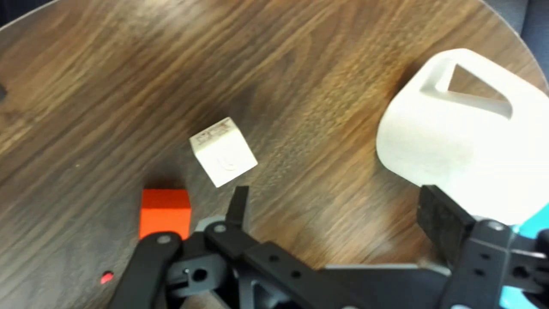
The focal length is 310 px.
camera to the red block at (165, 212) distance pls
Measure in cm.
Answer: 19.5 centimeters
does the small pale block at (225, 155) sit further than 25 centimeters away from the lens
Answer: nope
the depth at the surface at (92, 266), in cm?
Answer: 22.2 centimeters
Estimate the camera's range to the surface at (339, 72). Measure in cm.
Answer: 23.5 centimeters
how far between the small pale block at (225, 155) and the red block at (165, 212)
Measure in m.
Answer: 0.051 meters
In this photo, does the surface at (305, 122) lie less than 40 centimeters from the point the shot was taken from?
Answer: yep
